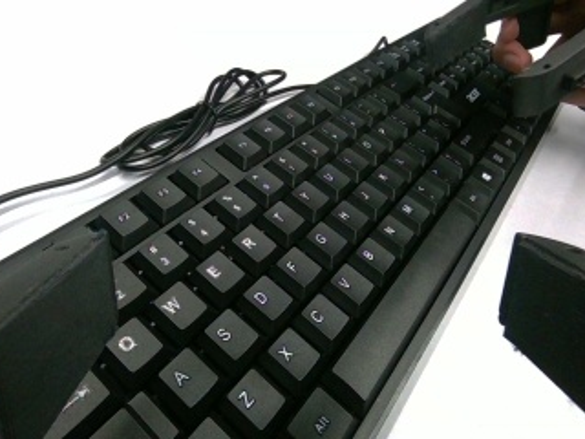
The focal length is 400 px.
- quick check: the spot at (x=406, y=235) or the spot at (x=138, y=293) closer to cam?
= spot at (x=138, y=293)
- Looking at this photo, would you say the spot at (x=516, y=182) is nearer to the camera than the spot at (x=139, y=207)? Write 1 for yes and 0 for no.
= 0
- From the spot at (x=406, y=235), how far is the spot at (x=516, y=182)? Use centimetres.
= 10.2
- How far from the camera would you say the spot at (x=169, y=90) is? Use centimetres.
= 24.2
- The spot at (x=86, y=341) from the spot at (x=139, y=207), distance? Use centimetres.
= 8.8
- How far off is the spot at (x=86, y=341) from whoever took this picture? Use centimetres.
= 7.7
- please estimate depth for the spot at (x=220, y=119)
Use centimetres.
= 22.6
